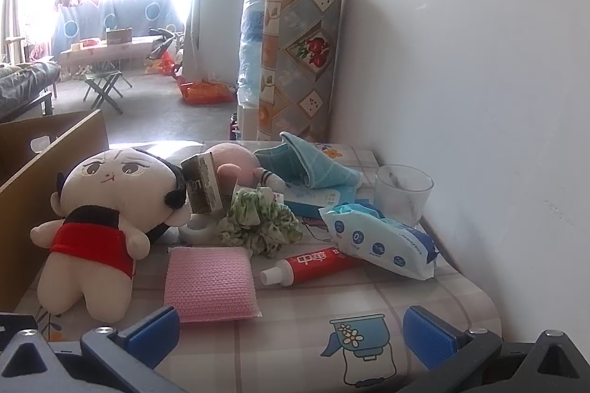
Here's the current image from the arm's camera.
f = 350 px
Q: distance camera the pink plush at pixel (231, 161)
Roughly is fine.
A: 44 centimeters
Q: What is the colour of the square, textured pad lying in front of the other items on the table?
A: Pink
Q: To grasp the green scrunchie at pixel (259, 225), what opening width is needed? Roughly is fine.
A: 8 centimeters
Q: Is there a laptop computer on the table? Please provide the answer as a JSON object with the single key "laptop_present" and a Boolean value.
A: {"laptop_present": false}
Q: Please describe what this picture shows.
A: The picture shows a robot gripper's view of a cloth-covered table holding a plush doll, a pink sponge-like pad, a red tube, a pack of wipes, a clear cup and other small items, with a room in the background.
